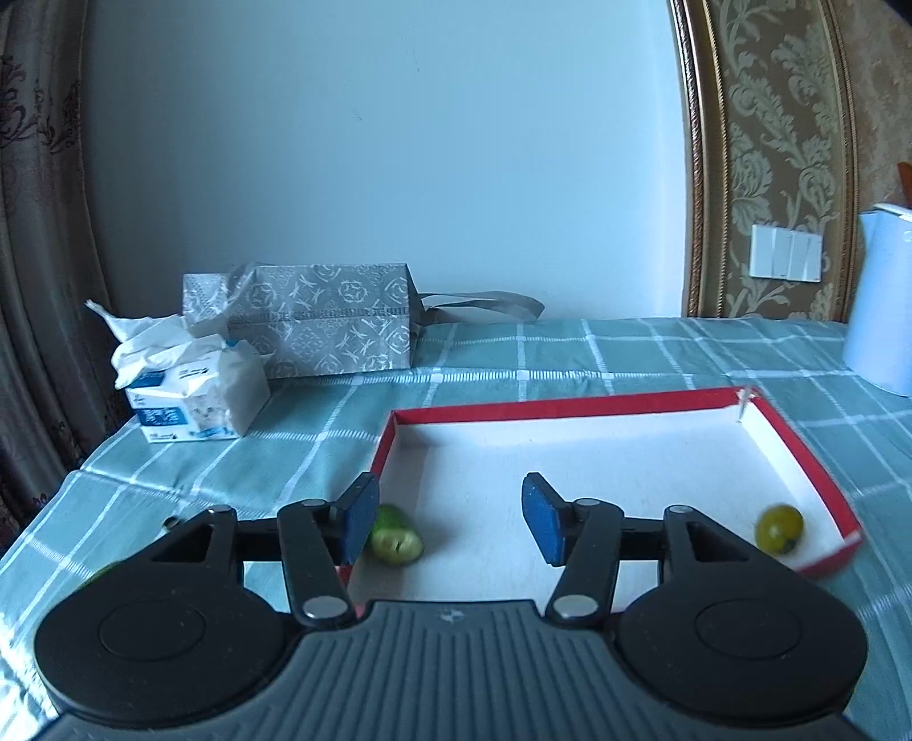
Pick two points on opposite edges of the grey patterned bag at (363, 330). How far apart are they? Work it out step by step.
Actual size ≈ 11.6 cm
Edges: (363, 264), (363, 371)
Size in pixels = 371 − 264 = 107 px
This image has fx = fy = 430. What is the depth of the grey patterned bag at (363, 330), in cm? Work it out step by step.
Distance from the camera = focal length × actual size ÷ size in pixels = 430 × 11.6 ÷ 107 = 46.6 cm
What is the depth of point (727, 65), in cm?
42.9
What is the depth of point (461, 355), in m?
0.504
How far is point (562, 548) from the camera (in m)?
0.097
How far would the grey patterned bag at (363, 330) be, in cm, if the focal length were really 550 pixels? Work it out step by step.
Distance from the camera = focal length × actual size ÷ size in pixels = 550 × 11.6 ÷ 107 = 59.6 cm
